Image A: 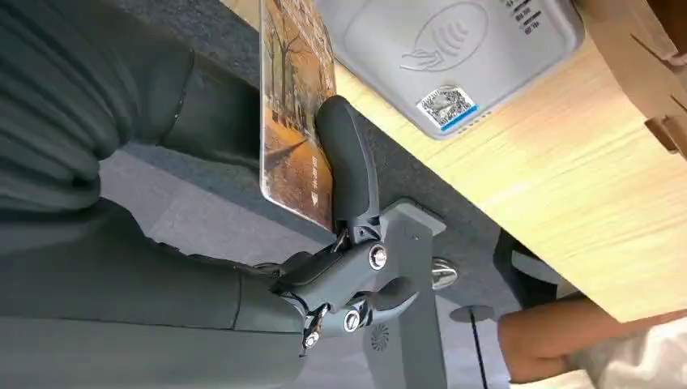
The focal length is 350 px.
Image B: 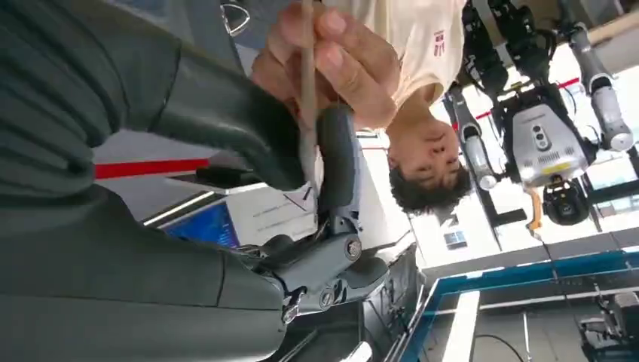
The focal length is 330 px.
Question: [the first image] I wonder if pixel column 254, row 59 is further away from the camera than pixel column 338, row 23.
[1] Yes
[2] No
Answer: [1] Yes

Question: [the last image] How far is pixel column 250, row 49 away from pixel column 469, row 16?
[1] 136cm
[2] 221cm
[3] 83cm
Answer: [1] 136cm

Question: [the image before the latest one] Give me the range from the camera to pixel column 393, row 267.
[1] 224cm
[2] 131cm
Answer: [2] 131cm

